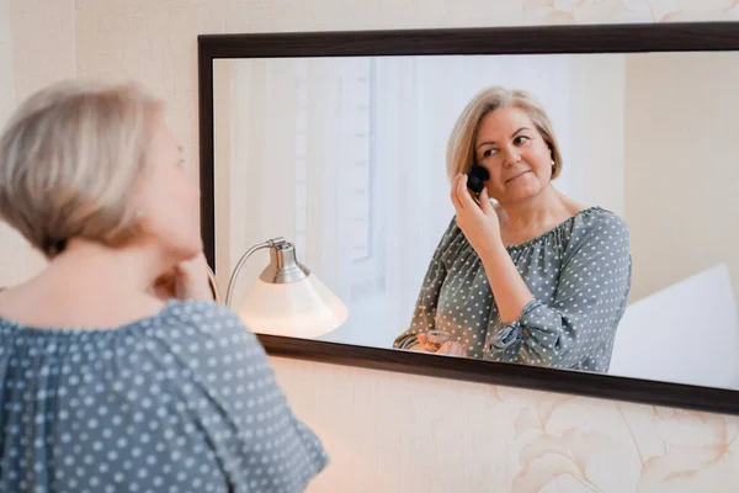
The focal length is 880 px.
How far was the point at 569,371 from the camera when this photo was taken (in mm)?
1714

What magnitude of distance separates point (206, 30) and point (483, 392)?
3.42ft

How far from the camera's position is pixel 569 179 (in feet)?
5.49

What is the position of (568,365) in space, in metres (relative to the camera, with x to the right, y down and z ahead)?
(0.39, 0.23, 1.71)

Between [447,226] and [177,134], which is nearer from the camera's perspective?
[447,226]

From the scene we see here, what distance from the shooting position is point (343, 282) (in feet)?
6.34

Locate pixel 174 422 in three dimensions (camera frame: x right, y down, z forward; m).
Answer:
(-0.21, 0.19, 0.93)

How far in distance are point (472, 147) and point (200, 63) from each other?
699mm

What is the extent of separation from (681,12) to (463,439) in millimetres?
945

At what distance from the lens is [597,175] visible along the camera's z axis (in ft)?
5.41

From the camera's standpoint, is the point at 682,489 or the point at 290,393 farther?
the point at 290,393

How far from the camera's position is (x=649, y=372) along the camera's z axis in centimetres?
164

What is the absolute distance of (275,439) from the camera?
0.99m

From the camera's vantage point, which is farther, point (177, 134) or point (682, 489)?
point (177, 134)

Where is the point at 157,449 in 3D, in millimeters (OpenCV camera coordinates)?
(-225, 215, 937)

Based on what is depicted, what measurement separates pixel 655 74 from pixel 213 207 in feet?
3.38

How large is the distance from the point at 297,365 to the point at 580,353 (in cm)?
68

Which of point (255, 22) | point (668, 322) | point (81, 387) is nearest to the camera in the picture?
point (81, 387)

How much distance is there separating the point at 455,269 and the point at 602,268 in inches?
11.9

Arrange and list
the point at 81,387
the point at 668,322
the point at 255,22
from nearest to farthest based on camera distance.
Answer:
1. the point at 81,387
2. the point at 668,322
3. the point at 255,22

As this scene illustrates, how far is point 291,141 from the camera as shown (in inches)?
77.0

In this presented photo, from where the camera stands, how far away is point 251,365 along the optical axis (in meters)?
0.98

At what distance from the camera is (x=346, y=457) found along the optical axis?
78.8 inches
